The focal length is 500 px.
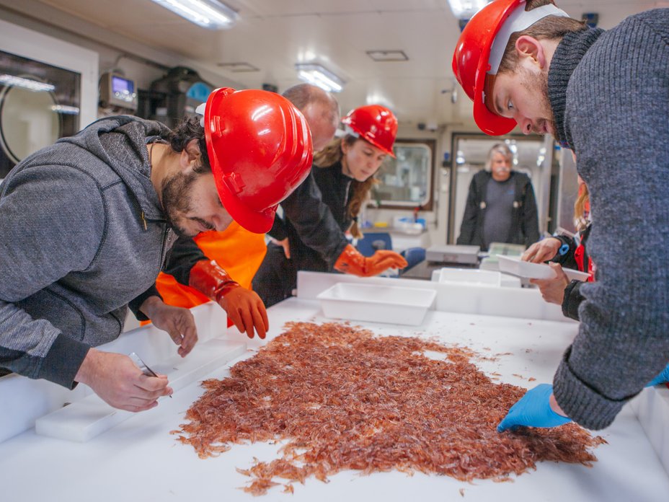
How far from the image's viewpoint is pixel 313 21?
12.5 feet

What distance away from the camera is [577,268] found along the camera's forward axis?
6.45 feet

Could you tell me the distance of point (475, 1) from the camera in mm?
3074

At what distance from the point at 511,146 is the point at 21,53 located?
23.4ft

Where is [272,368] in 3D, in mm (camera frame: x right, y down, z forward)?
(-184, 350, 1507)

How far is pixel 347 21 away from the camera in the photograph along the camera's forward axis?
376 cm

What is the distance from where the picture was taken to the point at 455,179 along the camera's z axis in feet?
28.7

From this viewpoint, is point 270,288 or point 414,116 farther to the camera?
point 414,116

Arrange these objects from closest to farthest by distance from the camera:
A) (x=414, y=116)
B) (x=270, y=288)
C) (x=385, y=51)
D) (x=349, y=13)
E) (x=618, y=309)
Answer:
(x=618, y=309) < (x=270, y=288) < (x=349, y=13) < (x=385, y=51) < (x=414, y=116)

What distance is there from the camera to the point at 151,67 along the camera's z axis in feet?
16.4

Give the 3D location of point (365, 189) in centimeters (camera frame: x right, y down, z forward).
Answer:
(19, -38, 309)

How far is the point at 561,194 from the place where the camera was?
3203mm

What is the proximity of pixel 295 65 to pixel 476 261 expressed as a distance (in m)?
2.72

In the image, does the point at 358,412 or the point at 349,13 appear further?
the point at 349,13

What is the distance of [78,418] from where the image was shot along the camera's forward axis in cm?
113

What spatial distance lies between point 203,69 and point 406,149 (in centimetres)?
441

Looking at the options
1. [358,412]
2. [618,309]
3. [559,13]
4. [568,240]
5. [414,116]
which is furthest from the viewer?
[414,116]

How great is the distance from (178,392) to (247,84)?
18.3 feet

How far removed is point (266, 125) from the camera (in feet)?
3.92

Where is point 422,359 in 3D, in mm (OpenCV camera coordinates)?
(282, 345, 1592)

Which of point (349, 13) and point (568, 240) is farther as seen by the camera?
point (349, 13)

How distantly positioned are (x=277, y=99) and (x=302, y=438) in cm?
81

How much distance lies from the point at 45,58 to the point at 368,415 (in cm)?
332
